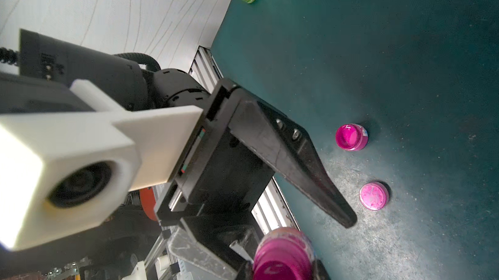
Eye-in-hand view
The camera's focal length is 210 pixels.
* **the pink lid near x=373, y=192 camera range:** 26 cm
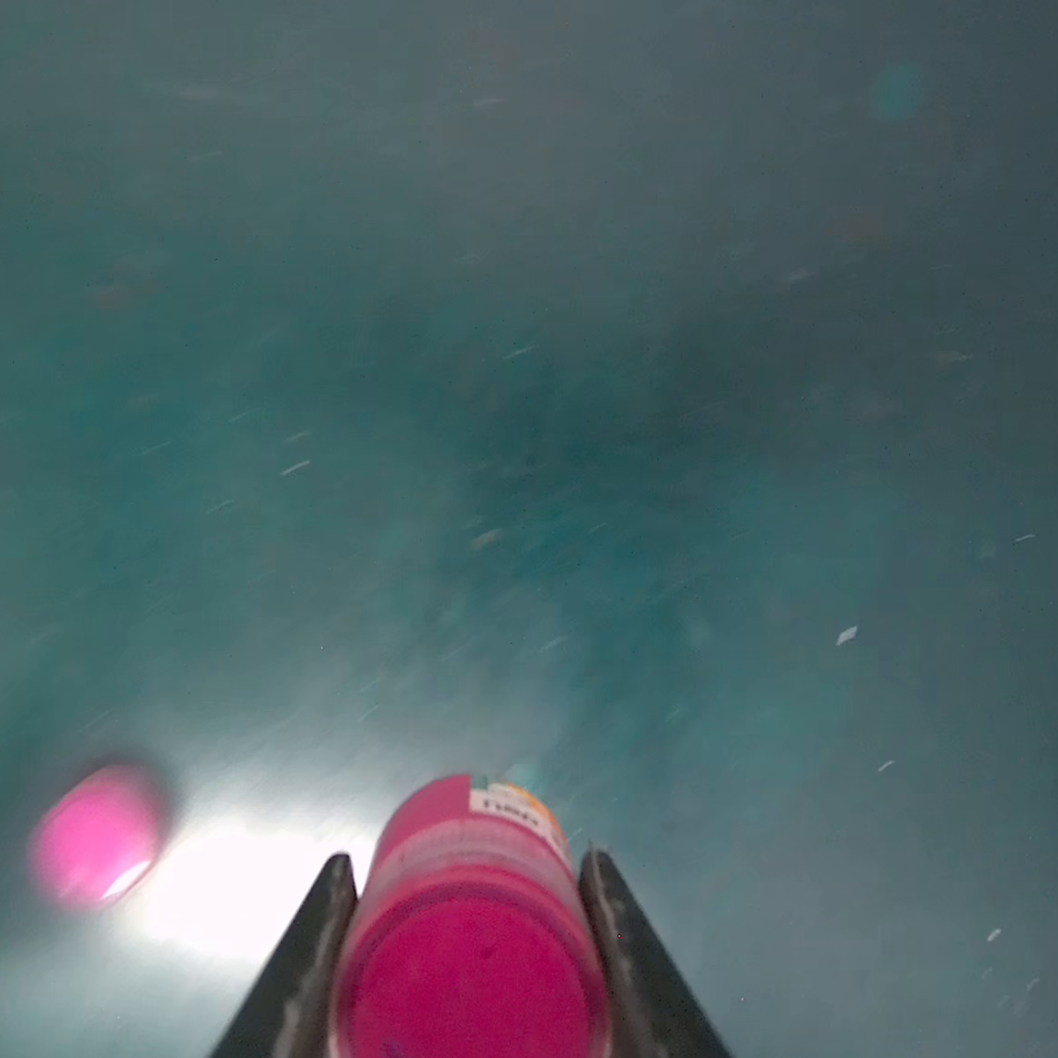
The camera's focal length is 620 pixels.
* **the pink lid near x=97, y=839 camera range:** 19 cm
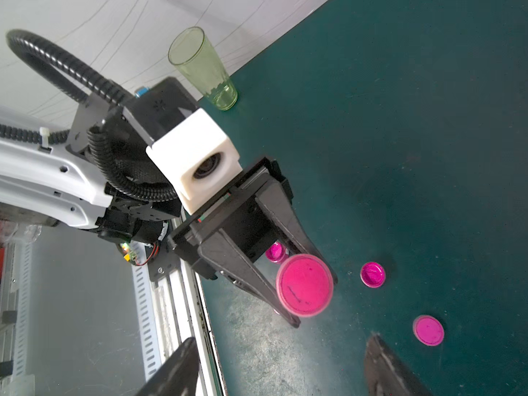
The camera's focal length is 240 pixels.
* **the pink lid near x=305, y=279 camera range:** 14 cm
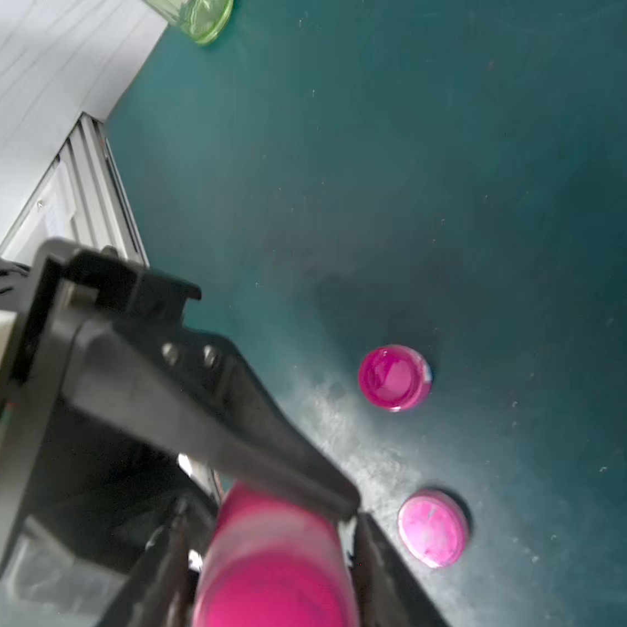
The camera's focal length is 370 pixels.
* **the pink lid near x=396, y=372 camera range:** 21 cm
